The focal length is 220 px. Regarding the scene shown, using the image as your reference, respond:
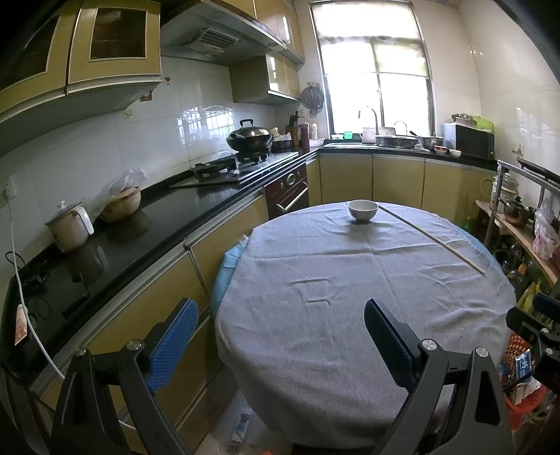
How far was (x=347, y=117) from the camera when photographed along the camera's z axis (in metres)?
1.88

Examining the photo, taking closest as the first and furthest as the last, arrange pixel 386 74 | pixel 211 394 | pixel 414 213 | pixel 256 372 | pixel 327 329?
1. pixel 256 372
2. pixel 327 329
3. pixel 211 394
4. pixel 414 213
5. pixel 386 74

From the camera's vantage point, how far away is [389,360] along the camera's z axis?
7.6cm

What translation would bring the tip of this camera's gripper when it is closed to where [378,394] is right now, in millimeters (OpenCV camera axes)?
(154, 204, 111)

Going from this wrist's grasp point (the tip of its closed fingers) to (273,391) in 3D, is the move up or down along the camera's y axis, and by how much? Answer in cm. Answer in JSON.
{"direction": "down", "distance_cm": 20.9}

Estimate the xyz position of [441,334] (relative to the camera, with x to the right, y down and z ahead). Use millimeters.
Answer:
(316, 183, 300)

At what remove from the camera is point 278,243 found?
26.97 inches

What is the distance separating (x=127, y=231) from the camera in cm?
51.7

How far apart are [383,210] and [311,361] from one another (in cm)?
71.5

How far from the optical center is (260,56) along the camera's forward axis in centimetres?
113.6

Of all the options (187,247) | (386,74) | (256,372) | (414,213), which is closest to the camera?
(256,372)

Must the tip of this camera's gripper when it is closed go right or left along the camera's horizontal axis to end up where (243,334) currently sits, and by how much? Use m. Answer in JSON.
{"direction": "left", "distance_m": 0.071}

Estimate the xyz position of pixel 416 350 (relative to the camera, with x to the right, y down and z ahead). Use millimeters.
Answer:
(54, 44, 64)

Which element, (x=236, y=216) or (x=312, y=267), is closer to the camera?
(x=312, y=267)

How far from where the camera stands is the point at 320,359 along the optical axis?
1.064ft

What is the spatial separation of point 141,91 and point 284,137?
137.8cm

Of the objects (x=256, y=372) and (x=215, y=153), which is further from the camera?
(x=215, y=153)

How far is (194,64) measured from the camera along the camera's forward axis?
0.96 meters

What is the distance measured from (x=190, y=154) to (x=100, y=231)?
0.75 m

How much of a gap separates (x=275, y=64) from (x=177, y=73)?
813mm

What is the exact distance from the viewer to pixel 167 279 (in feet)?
1.48

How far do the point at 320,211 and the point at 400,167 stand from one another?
98.9cm

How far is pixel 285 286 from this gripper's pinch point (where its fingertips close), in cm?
38.1

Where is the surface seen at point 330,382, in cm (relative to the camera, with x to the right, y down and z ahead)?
(8.1, 22.6, 28.0)

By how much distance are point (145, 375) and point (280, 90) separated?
1.86 metres

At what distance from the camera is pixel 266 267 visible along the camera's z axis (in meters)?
0.58

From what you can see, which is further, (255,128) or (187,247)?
(255,128)
